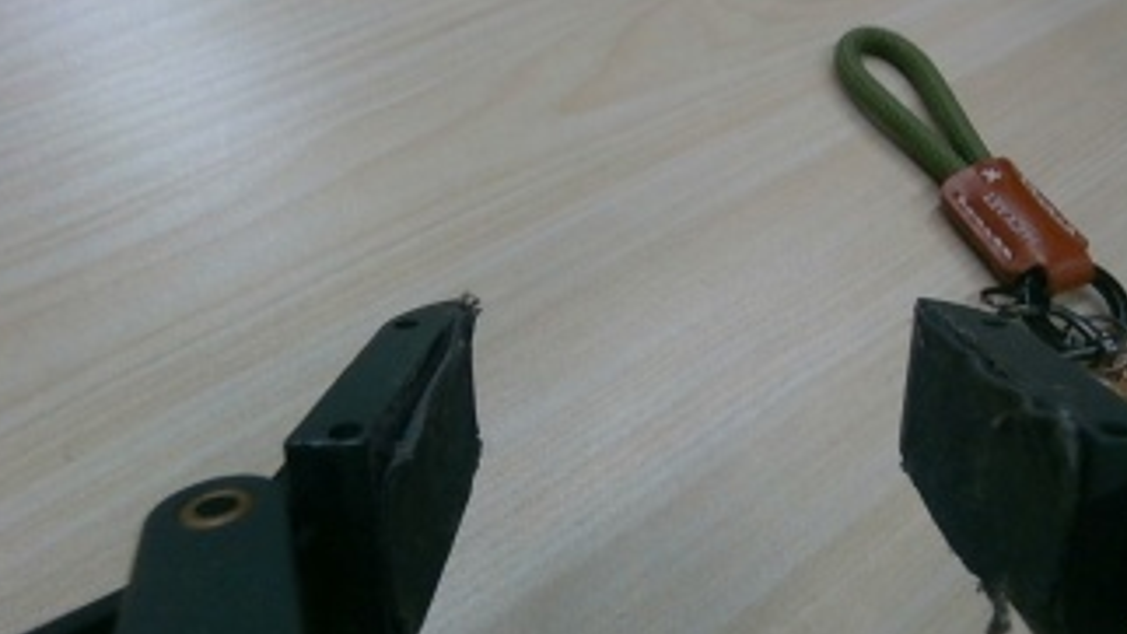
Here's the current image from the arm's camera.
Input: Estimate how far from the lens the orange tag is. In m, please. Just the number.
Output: 0.190
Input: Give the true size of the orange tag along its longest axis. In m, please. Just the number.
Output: 0.041
